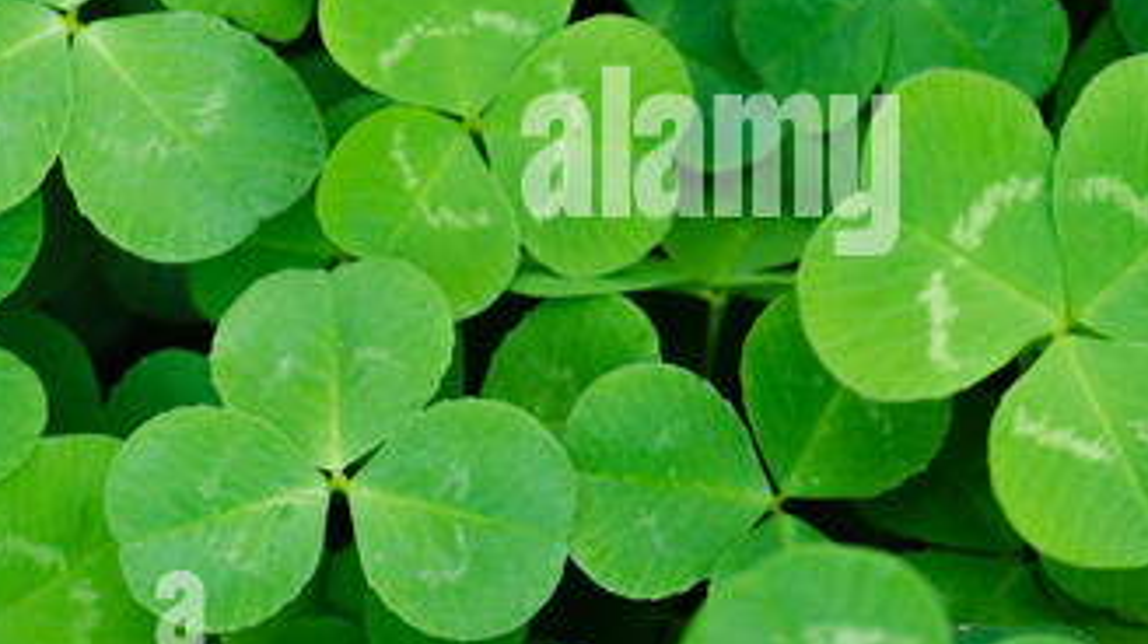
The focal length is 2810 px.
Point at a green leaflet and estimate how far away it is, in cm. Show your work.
Pixel: (943, 250)
Opposite edges: (880, 397), (1013, 89)
Span in the image = √((1013 − 880)² + (397 − 89)²) = 335 px
Actual span ≈ 2.1 cm
Depth = focal length × actual span / span in the image = 2810 × 2.1 / 335 = 17.6 cm
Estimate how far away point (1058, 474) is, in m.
0.172
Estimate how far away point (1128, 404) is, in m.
0.175
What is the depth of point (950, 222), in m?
0.176
